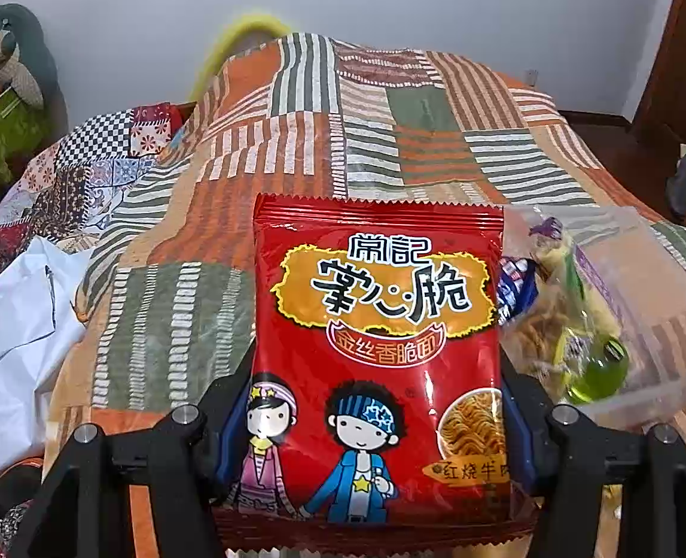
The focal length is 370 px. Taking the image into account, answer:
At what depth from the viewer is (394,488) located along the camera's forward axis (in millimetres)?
76

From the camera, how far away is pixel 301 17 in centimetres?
112.1

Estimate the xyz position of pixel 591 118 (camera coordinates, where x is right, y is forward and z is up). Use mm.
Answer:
(1445, 1645, 922)

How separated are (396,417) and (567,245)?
0.188m

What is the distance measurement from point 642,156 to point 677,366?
2.042 metres

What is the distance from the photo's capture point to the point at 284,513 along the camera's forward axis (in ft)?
0.243

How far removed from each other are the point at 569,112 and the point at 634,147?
0.466m

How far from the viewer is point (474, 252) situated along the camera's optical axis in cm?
11.4

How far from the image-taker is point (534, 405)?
0.257ft

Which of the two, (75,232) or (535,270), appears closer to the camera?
(535,270)

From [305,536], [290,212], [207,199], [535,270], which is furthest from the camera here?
[207,199]

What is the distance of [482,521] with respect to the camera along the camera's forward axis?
0.238ft

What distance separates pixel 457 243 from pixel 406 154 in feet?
1.315

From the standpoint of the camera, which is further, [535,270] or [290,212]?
[535,270]

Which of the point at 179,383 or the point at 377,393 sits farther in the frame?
the point at 179,383

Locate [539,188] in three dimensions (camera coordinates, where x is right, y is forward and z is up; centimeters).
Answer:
(25.6, 42.1, 11.6)

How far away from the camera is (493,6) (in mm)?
1135

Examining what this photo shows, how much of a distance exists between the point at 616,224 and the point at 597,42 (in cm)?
176.9

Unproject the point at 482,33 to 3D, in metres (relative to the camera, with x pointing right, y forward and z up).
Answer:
(0.588, 1.247, 1.055)

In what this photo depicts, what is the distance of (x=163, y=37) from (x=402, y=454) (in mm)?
1533

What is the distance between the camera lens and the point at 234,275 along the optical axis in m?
0.286

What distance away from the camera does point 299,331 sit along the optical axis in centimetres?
9.6

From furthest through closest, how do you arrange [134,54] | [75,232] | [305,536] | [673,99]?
[673,99], [134,54], [75,232], [305,536]
